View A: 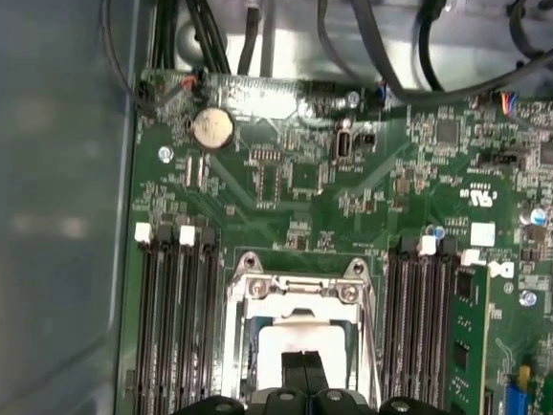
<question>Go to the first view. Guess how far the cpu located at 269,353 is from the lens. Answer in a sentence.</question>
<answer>The depth is 18.0 cm.</answer>
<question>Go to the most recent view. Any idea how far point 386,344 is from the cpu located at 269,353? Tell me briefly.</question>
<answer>roughly 6.1 cm</answer>
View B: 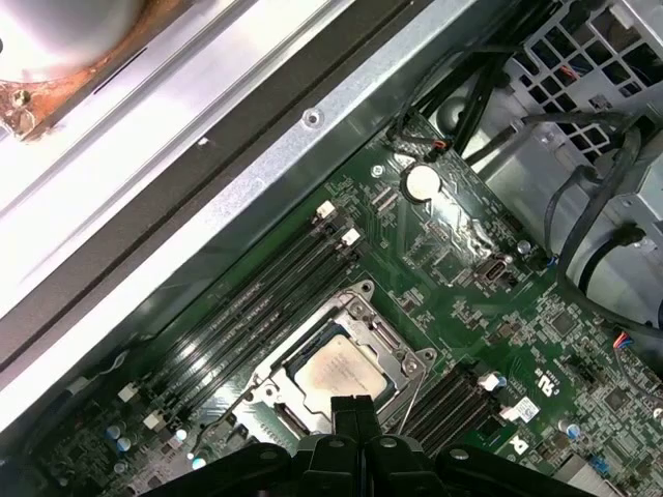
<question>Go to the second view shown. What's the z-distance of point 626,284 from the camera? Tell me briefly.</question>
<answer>26.6 cm or so.</answer>
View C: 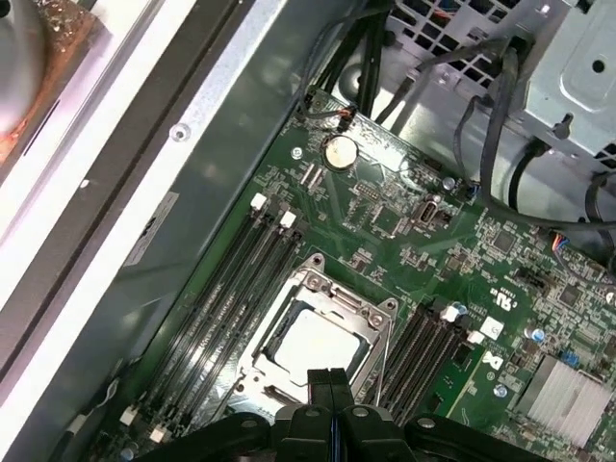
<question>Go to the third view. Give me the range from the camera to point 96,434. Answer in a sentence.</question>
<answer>Its depth is about 23.6 cm.</answer>
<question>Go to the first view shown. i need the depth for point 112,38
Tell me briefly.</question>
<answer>Somewhere near 16.6 cm.</answer>
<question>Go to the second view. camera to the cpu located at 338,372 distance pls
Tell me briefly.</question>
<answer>About 23.6 cm.</answer>
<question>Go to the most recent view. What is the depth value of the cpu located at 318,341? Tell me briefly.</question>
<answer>Looks like 23.6 cm.</answer>
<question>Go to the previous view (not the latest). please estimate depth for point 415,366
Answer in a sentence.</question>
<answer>That's 23.9 cm.</answer>
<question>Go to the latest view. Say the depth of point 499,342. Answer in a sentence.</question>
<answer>It's about 25.0 cm away.</answer>
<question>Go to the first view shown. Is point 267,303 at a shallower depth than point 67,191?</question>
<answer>No</answer>
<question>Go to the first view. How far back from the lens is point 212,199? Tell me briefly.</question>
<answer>Roughly 19.5 cm from the viewpoint.</answer>
